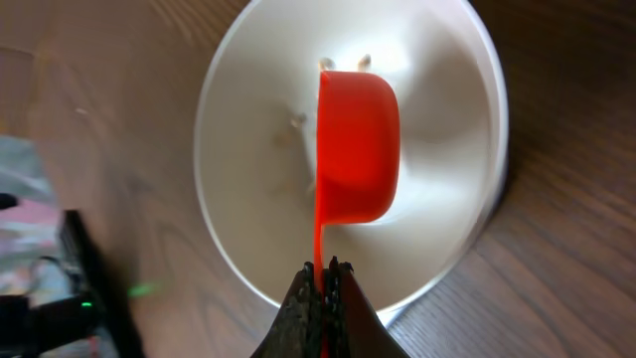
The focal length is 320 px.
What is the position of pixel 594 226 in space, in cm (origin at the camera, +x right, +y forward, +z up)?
(14.8, 16.9, -2.6)

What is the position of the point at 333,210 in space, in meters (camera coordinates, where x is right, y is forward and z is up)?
(0.006, 0.103, -0.010)

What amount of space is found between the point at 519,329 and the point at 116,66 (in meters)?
0.587

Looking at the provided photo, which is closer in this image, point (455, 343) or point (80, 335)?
point (455, 343)

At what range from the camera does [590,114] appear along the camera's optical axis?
0.559 feet

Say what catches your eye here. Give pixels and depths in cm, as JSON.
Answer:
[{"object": "red scoop", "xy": [360, 149], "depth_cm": 10.5}]

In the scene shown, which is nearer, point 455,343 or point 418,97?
point 418,97

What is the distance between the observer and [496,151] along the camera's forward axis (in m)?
0.104

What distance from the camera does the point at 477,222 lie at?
0.357 feet

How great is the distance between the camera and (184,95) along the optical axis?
1.266ft

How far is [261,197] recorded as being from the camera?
8.48 inches

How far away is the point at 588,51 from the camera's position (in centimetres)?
17.1

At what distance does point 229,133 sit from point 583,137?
204 millimetres

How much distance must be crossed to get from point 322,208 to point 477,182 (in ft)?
0.316

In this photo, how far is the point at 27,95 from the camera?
73.6cm

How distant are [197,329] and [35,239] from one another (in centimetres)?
91.0

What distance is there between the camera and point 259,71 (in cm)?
20.2

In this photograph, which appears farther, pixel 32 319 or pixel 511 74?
pixel 32 319
